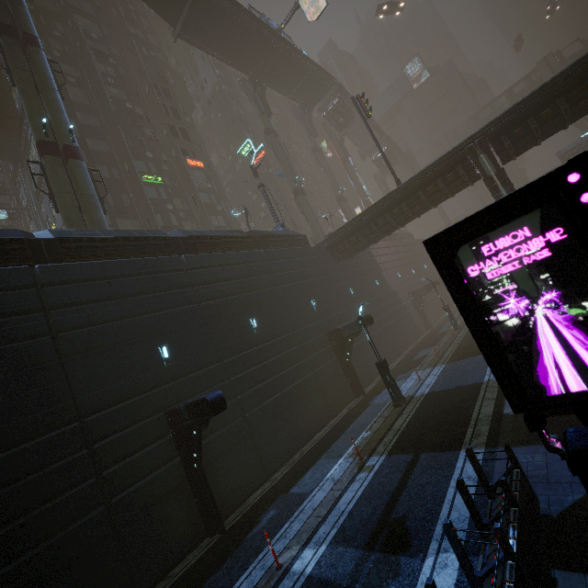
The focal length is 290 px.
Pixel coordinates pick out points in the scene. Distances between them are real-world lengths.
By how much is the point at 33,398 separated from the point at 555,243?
14.0 meters

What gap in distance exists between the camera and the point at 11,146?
29.2 meters

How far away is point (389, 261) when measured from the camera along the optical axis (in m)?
35.2

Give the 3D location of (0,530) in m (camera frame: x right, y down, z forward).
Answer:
(-8.00, 6.45, 8.02)

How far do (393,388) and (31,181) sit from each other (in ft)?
118

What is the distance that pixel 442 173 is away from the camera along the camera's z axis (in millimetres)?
19578

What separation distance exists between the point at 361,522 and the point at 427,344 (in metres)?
21.8

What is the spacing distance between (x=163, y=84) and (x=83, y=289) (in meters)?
35.5

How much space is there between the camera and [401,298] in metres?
33.1

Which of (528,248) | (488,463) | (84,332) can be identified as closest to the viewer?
(528,248)

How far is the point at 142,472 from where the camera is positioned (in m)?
10.6

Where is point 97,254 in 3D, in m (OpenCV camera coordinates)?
(-8.82, -1.76, 13.22)

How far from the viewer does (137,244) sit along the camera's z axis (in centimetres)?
1466

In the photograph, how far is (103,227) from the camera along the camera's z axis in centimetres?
1781

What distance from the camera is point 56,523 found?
870cm

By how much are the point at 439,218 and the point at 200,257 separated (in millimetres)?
74391

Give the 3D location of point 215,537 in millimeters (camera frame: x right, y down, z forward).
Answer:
(-2935, 9079, 10984)

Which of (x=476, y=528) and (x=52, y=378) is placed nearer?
(x=476, y=528)

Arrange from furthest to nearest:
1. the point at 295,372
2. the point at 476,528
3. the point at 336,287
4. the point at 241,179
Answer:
the point at 241,179 > the point at 336,287 > the point at 295,372 > the point at 476,528

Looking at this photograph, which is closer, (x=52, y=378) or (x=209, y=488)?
(x=52, y=378)

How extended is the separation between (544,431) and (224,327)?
529 inches

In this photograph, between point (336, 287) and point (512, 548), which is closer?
point (512, 548)

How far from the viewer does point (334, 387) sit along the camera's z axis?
19797 millimetres
